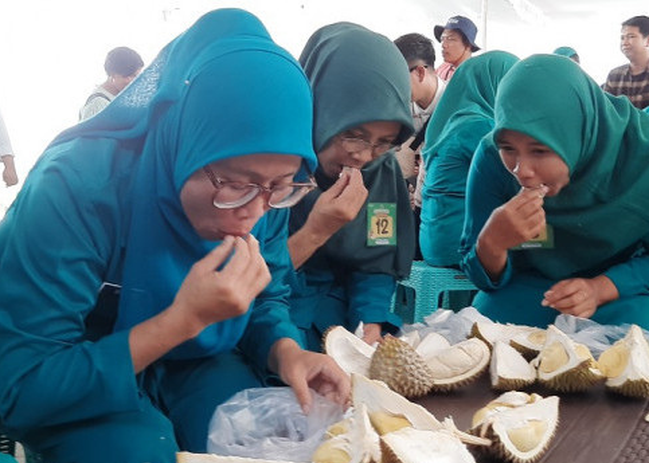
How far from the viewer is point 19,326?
3.97 feet

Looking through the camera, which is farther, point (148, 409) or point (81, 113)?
point (81, 113)

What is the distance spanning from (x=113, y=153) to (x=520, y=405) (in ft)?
2.55

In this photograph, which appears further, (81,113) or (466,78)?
(81,113)

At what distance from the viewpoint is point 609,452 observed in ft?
3.54

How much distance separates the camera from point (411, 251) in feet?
7.65

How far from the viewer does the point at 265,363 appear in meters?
1.61

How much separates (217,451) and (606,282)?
4.16 feet

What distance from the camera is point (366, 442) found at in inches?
36.4

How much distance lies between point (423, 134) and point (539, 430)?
2951 millimetres

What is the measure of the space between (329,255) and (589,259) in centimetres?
71

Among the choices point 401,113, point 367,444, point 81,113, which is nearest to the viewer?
point 367,444

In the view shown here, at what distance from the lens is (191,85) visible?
51.6 inches

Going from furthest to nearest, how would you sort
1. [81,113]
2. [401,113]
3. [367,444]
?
1. [81,113]
2. [401,113]
3. [367,444]

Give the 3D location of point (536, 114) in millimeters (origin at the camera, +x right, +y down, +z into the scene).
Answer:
(520, -286, 1952)

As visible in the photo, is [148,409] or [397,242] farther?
[397,242]

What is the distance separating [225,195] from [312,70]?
40.4 inches

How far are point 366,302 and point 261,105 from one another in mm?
1014

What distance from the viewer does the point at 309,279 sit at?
2231 millimetres

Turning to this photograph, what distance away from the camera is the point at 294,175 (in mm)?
1356

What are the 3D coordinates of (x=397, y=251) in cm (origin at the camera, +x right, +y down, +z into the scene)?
(21, 6, 227)

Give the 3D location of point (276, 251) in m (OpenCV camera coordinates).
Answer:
(-0.11, 0.04, 1.76)

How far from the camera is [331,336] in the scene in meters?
1.51
